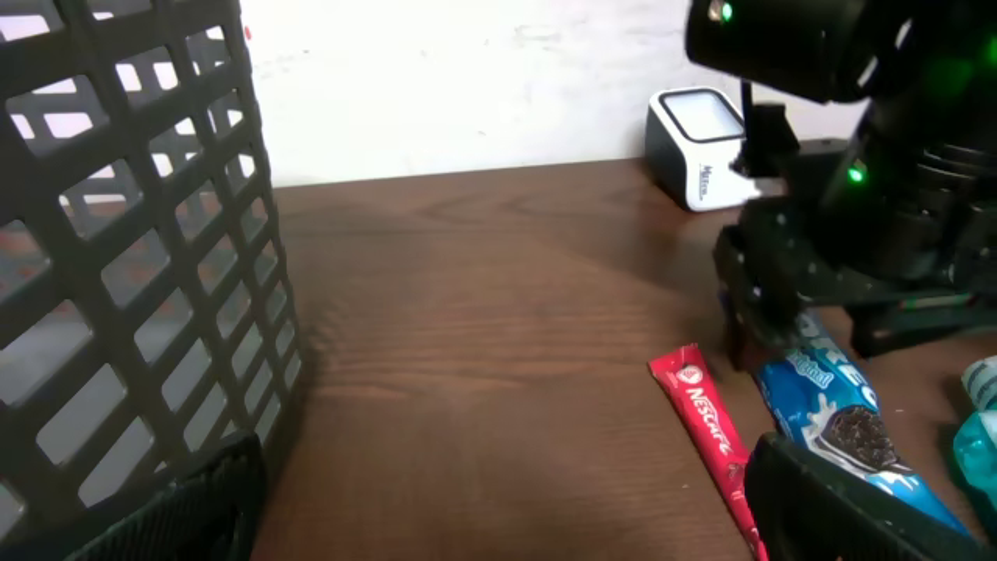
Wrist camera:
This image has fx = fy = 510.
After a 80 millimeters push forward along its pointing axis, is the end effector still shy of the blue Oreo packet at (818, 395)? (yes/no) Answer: Yes.
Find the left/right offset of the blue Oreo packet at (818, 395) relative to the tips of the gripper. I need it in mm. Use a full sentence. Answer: Compared with the fingertips, the blue Oreo packet at (818, 395) sits off to the side by 173 millimeters to the right.
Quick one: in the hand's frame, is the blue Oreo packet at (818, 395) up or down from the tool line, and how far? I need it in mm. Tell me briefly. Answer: It's 104 millimeters down in the gripper's frame.
